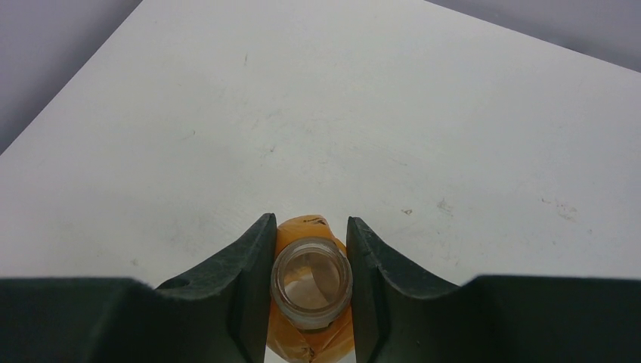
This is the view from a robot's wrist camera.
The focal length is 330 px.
1. Of the two, point x=245, y=32 and point x=493, y=229, which is closest to the camera?
point x=493, y=229
2. Is point x=523, y=20 or point x=234, y=296 the nearer one?
point x=234, y=296
3. Is point x=515, y=91 located more distant from the camera compared to point x=131, y=348?
yes
4. Measure the straight-line distance from point x=515, y=91 to point x=493, y=229. In cm, please.
approx. 17.2 centimeters
5. How far is point x=364, y=27 from me, looking through this camera (cm)?
approx. 42.4 centimeters
6. How far do you reckon point x=245, y=32 is from point x=234, y=296 (cm)?
approx. 43.0 centimeters
7. How far apart, point to point, are point x=131, y=348 and point x=364, y=27 (cm)?
approx. 45.2 centimeters
